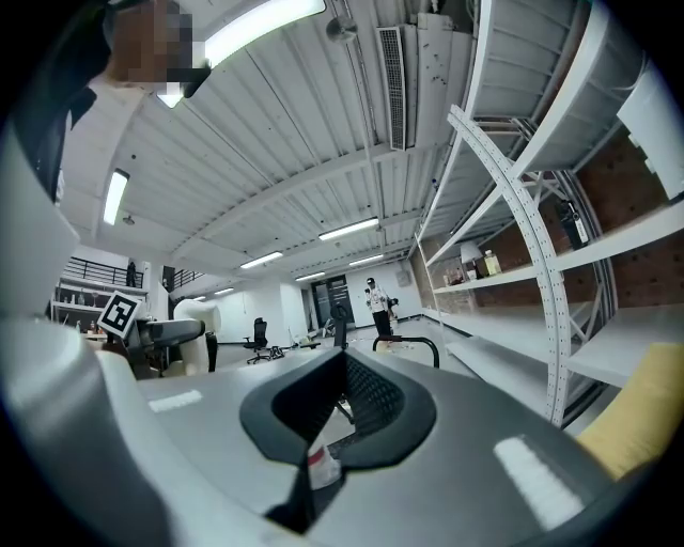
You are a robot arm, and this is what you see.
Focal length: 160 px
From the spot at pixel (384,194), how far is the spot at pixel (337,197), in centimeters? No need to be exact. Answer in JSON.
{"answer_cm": 86}

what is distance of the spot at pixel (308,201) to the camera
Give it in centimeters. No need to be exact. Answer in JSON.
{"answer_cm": 252}

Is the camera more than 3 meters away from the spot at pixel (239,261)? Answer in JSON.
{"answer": true}

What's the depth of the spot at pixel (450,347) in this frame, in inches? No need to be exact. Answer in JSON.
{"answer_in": 72}

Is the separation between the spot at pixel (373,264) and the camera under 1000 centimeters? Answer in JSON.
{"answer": true}

